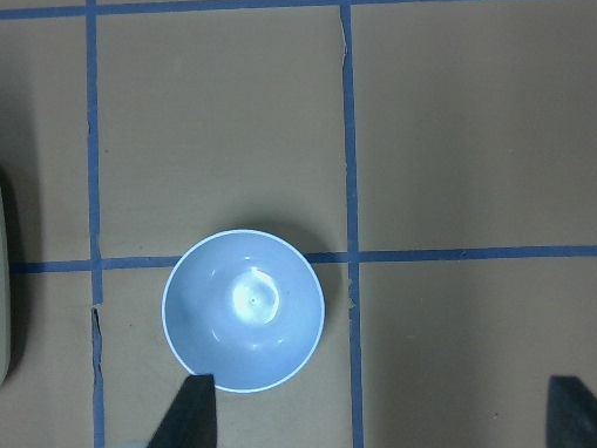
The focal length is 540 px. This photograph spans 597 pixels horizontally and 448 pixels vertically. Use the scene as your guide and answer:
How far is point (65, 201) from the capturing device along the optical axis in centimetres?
52.9

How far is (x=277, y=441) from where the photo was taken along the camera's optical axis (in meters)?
0.518

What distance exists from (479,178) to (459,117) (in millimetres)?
59

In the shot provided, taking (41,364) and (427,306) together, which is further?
(41,364)

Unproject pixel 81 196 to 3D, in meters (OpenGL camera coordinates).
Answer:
(-0.206, 0.026, -0.527)

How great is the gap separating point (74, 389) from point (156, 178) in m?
0.216

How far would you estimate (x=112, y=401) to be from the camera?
20.89 inches

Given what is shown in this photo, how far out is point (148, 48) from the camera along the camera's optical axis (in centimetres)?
51.8

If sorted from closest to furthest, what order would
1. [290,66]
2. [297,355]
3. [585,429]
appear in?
[585,429] < [297,355] < [290,66]

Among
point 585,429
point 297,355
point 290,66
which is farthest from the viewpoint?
point 290,66

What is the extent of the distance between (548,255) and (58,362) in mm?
470

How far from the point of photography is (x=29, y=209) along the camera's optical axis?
1.745 ft

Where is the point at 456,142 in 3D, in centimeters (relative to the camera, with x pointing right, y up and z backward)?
(14.6, 7.5, -49.4)

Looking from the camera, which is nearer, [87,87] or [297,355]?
[297,355]

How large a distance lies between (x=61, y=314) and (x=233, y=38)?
1.018ft

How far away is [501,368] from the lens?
0.495 metres

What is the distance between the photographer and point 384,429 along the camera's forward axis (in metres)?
0.507

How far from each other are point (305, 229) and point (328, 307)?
7.7cm

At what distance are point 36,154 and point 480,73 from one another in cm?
42.5

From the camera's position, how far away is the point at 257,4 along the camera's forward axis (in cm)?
50.8

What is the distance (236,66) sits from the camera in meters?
0.511

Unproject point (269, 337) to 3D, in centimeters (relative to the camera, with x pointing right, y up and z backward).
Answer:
(-2.7, -10.4, -50.8)

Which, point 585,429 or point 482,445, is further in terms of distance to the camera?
point 482,445
